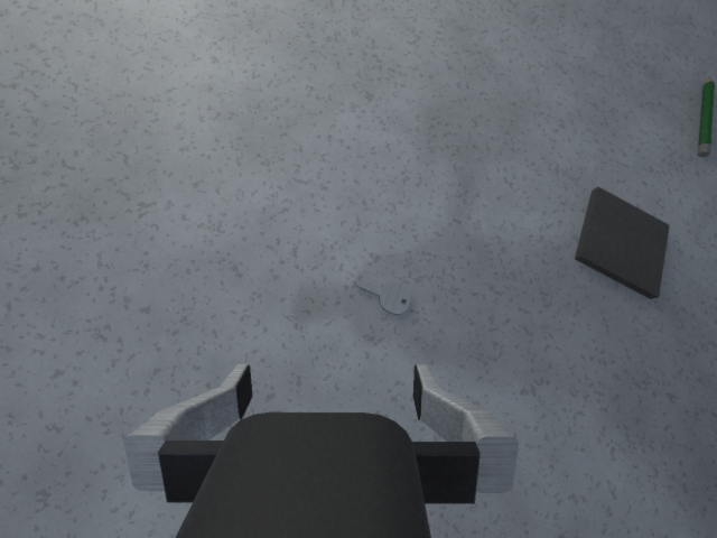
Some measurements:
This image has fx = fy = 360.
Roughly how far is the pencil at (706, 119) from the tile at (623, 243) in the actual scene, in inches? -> Approx. 8.5 inches.
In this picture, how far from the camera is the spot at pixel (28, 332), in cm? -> Approx. 22.6 centimetres.
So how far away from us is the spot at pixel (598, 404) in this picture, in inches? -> Approx. 11.3 inches.
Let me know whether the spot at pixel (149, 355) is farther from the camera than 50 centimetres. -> No.
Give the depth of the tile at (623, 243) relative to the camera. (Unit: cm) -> Approx. 32.8 centimetres.
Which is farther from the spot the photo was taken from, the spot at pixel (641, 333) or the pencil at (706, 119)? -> The pencil at (706, 119).
